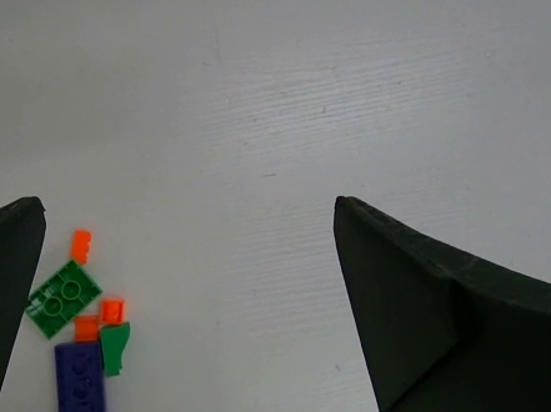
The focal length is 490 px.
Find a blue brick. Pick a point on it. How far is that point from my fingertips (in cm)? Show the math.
Where the fingertips would meet: at (185, 206), depth ≈ 14.9 cm
Blue brick: at (80, 361), depth ≈ 33.8 cm
Ahead = object depth - fingertip depth = 33.8 - 14.9 = 18.9 cm
Right of the fingertips ≈ -8.1 cm
Down from the fingertips ≈ 12.9 cm
Distance = √(ahead² + right² + down²) = √(18.9² + (-8.1)² + 12.9²) = 24.3 cm
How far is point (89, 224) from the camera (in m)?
0.362
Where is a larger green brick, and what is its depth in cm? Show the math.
Pixel: (69, 290)
Opposite edges: (35, 321), (87, 275)
Span in pixels = √((87 - 35)² + (321 - 275)²) = 69 px
True span ≈ 4.7 cm
Depth = focal length · true span / span in pixels = 490 · 4.7 / 69 = 33.4 cm
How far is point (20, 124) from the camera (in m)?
0.370
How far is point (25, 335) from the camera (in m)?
0.348
